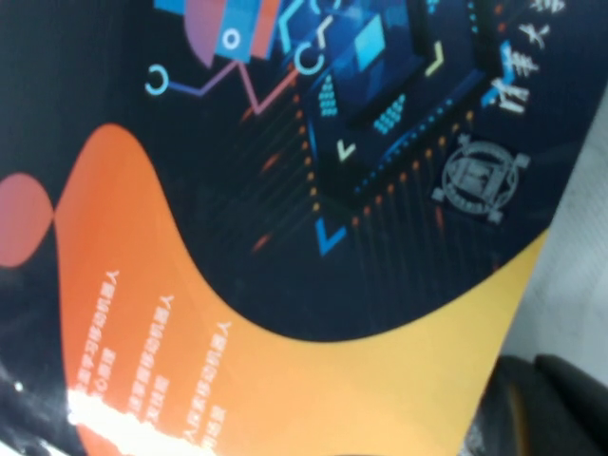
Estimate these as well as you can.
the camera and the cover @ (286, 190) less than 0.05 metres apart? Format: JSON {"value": false}
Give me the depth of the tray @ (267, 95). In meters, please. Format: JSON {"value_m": null}
